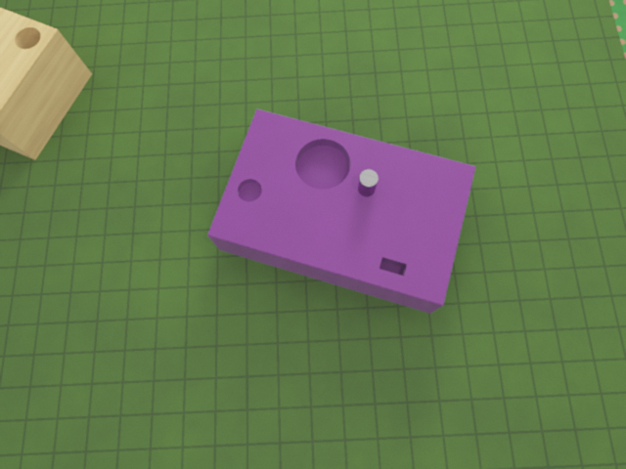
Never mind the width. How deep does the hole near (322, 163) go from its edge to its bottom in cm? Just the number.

1.0

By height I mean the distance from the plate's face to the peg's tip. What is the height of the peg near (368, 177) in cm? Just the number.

1.8

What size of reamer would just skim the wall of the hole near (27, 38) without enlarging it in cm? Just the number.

1.9

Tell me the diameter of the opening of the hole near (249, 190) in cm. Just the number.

1.7

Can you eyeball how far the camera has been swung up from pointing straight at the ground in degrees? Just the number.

17

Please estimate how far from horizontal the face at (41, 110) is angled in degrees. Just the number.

90

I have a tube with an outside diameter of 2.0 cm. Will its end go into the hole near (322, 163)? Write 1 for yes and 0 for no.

1

